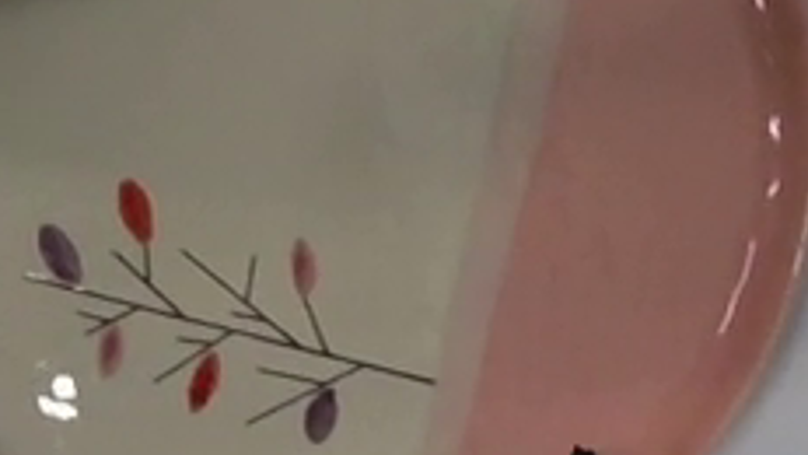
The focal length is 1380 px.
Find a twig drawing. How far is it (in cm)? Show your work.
Position in the image: (313, 369)
Endpoints: (41, 253), (428, 388)
Span in the image = sqrt((428 - 41)^2 + (388 - 253)^2) = 410 px
Real span: about 9.8 cm
Distance from the camera = focal length * real span / span in the image = 1380 * 9.8 / 410 = 33.0 cm
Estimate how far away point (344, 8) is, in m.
0.321
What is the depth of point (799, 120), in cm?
30.0
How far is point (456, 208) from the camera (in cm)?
31.8
